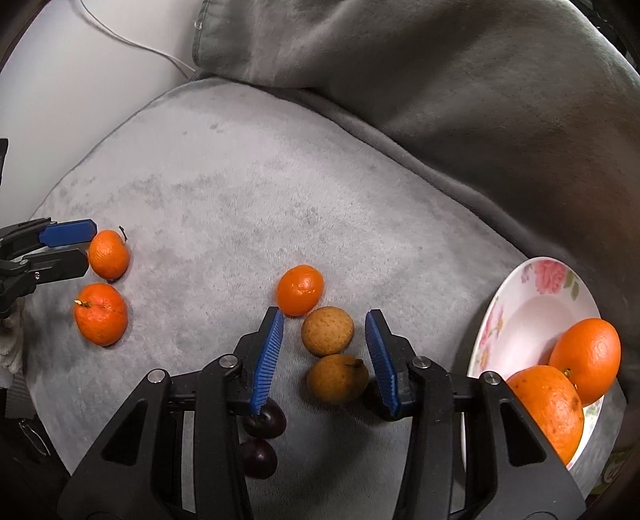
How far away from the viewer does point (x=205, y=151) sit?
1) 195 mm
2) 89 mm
1
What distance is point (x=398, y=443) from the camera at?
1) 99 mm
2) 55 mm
1
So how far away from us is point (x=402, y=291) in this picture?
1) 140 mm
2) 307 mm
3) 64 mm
1
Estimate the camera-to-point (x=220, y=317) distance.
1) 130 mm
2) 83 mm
1
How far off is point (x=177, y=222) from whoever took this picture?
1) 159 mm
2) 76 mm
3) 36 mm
1
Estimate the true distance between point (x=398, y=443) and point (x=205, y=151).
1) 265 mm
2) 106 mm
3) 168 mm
1
